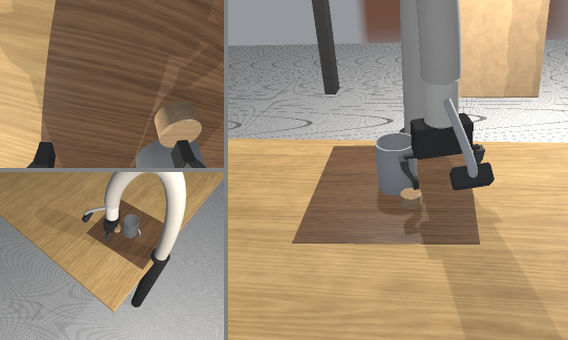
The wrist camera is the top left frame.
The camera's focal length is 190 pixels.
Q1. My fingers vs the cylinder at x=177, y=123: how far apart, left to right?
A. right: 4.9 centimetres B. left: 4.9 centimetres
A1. A

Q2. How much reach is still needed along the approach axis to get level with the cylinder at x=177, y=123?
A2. 1.5 centimetres.

